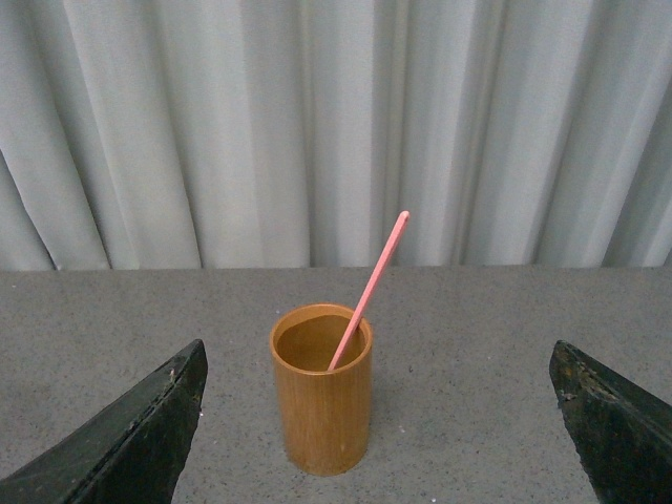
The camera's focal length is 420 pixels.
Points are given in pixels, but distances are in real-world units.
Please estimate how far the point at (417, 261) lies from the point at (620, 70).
37.6 cm

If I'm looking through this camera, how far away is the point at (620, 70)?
54.2 cm

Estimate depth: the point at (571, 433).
9.1 cm

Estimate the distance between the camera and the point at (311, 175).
61.9 cm

